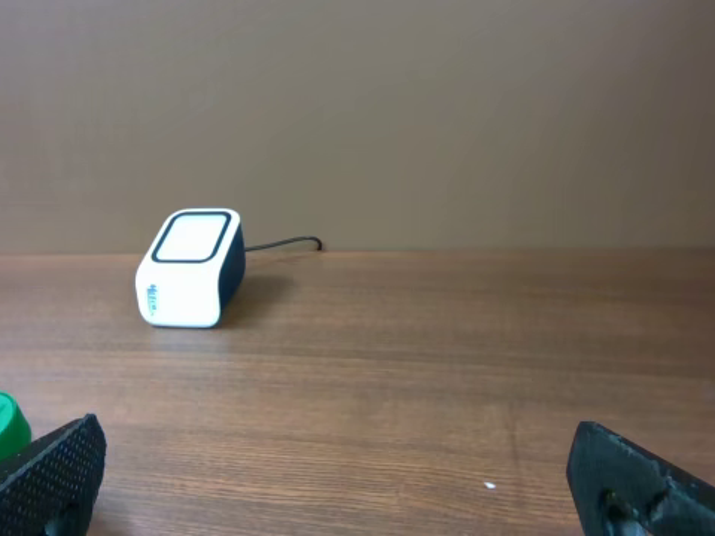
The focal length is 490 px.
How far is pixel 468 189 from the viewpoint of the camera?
59.4 centimetres

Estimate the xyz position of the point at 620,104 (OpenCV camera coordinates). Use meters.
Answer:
(0.287, -0.178, 0.536)

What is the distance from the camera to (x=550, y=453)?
1.056ft

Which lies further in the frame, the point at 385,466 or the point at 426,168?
the point at 426,168

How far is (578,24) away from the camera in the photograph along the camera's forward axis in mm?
504

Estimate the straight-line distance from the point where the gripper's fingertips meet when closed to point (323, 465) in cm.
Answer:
24.6

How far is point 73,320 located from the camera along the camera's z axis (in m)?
0.512

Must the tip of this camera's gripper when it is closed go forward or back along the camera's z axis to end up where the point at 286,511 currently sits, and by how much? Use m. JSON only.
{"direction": "forward", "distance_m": 0.195}

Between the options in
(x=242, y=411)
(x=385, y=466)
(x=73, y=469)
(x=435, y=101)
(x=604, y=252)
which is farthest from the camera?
(x=604, y=252)

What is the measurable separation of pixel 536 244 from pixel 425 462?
38.3cm

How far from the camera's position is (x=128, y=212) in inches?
25.56

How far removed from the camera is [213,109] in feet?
1.891

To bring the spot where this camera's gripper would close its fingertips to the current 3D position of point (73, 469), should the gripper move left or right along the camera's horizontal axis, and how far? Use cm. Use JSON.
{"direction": "left", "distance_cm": 4.5}

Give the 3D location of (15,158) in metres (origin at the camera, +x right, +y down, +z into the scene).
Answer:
(-0.463, -0.148, 0.628)

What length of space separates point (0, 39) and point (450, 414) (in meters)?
0.660

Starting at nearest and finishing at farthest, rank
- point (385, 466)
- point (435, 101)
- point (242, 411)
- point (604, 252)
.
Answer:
point (385, 466) < point (242, 411) < point (435, 101) < point (604, 252)

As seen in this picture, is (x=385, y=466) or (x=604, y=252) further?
(x=604, y=252)

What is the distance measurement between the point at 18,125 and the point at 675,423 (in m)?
0.772

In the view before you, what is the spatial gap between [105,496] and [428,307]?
1.070 ft

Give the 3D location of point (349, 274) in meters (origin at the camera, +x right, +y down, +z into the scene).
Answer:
(-0.010, 0.008, 0.580)

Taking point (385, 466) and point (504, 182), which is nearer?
point (385, 466)

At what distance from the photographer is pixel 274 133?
583 millimetres

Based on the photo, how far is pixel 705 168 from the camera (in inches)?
22.02

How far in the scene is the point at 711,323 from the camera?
45.2cm

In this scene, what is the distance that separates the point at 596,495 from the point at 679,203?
60.7 cm

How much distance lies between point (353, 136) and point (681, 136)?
365 mm

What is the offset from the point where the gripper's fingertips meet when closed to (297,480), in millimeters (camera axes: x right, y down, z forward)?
(-35, 102, 215)
